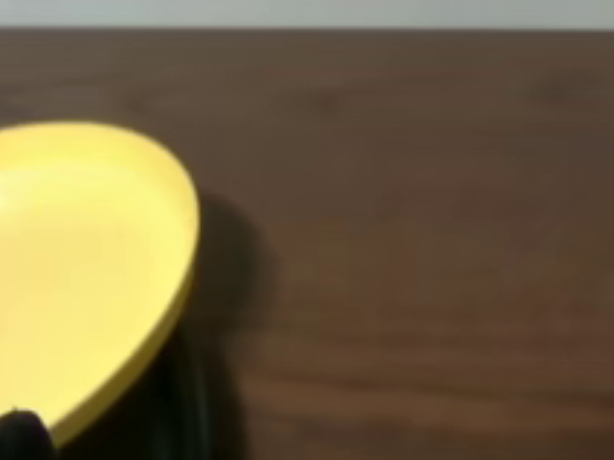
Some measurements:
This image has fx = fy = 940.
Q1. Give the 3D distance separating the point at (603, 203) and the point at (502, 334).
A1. As the crow flies, the point at (603, 203) to the point at (502, 334) is 10.2 centimetres.

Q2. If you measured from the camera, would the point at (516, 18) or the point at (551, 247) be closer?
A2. Out of the point at (516, 18) and the point at (551, 247), closest to the camera is the point at (551, 247).

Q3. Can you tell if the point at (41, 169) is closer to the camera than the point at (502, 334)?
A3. no

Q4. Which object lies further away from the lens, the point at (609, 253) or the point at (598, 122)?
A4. Between the point at (598, 122) and the point at (609, 253), the one that lies farther from the camera is the point at (598, 122).

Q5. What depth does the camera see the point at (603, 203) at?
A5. The distance between the lens and the point at (603, 203) is 42.8 centimetres.

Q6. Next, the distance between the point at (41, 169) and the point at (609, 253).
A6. Measured point to point, the point at (41, 169) and the point at (609, 253) are 24.6 centimetres apart.

